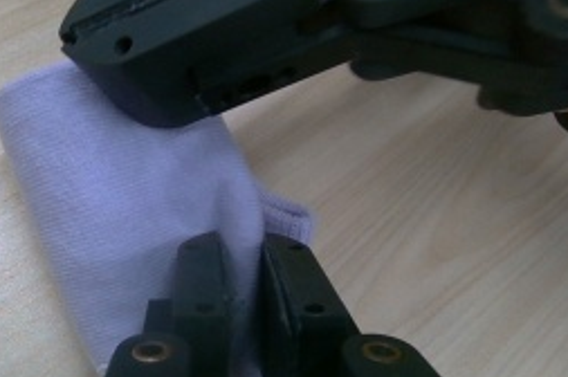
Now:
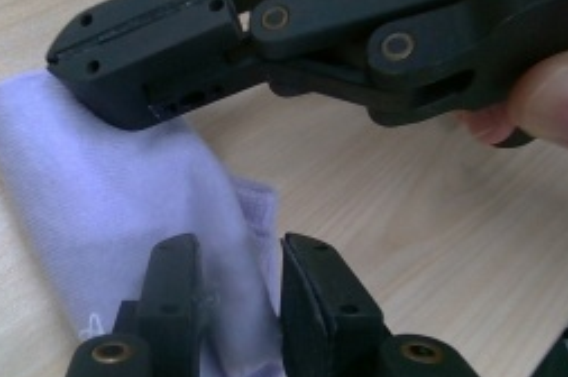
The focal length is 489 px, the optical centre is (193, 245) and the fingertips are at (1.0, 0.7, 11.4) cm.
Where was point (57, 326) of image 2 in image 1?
[73, 351]
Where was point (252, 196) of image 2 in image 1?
[286, 220]
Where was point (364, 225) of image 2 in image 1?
[406, 236]
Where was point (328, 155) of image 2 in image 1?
[366, 161]
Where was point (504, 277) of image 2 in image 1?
[563, 290]
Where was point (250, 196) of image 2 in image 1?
[284, 220]
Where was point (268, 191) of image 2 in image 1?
[304, 215]
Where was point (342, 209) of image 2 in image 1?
[381, 219]
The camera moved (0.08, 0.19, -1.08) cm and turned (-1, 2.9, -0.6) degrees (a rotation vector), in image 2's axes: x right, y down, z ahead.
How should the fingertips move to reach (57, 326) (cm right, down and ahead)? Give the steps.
Same point in image 1: (73, 351)
Lens distortion: small
Without the rotation = (73, 351) rotated by (1, -2.9, 0.6) degrees = (46, 342)
Shift in y = 342 - 326 = 16 px
Pixels from centre = 342 - 245 = 97 px
Depth = (focal length * move down - pixels from centre * move ahead) / shift = (489 * 0.19 - 97 * (-1.08)) / 16 = (92.91 - (-104.76)) / 16 = 197.67 / 16 = 12.4 cm
Right of the camera = (x - centre x) * depth / focal length = (57 - 193) * 12.4 / 489 = -3.4 cm
Down from the camera = (y - centre y) * depth / focal length = (326 - 245) * 12.4 / 489 = 2.1 cm
From the fingertips = (right, down, depth) - fingertips = (-3.4, 2.1, 12.4) - (1.0, 0.7, 11.4) = (-4.4, 1.4, 1.0) cm
If I closed now, would that point be between the fingertips? maybe
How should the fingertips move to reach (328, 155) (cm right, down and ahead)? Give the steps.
Same point in image 1: (366, 161)
Lens distortion: small
Without the rotation = (366, 161) rotated by (1, -2.9, 0.6) degrees = (340, 155)
Shift in x = 340 - 328 = 12 px
Pixels from centre = 340 - 193 = 147 px
Depth = (focal length * move right - pixels from centre * move ahead) / shift = (489 * 0.08 - 147 * (-1.08)) / 12 = (39.12 - (-158.76)) / 12 = 197.88 / 12 = 16.5 cm
Right of the camera = (x - centre x) * depth / focal length = (328 - 193) * 16.5 / 489 = 4.6 cm
Down from the camera = (y - centre y) * depth / focal length = (155 - 245) * 16.5 / 489 = -3.0 cm
From the fingertips = (right, down, depth) - fingertips = (4.6, -3.0, 16.5) - (1.0, 0.7, 11.4) = (3.6, -3.7, 5.1) cm
If I closed now, would that point be between the fingertips? no
